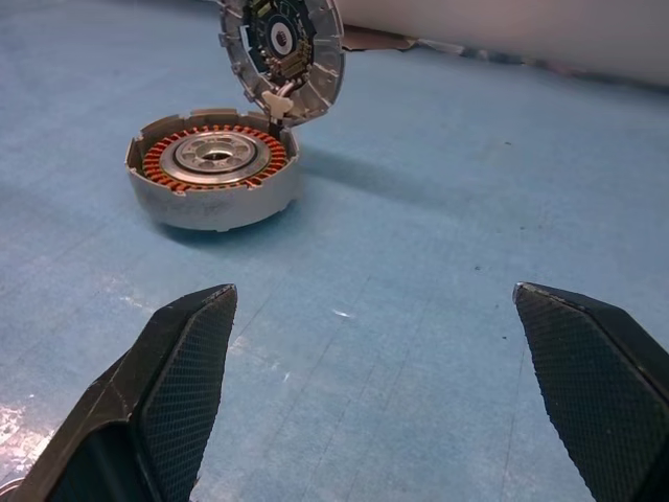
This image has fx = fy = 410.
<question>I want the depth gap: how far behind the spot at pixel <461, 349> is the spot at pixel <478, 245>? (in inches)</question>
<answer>2 inches</answer>
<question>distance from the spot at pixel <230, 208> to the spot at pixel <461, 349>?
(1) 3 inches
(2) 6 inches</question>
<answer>(2)</answer>
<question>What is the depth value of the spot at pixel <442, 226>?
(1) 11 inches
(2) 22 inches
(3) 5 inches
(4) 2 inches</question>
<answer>(1)</answer>
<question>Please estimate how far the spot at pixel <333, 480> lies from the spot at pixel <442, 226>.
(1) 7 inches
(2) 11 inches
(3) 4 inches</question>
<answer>(1)</answer>
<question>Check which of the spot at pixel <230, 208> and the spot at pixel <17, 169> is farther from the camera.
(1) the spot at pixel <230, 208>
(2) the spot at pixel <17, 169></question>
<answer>(2)</answer>
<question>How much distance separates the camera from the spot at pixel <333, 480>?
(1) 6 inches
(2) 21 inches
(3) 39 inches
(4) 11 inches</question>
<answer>(1)</answer>
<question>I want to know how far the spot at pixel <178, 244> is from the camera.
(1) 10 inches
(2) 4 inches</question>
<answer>(1)</answer>
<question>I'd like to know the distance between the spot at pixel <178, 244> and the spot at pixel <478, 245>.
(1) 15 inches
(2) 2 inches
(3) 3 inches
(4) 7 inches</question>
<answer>(4)</answer>
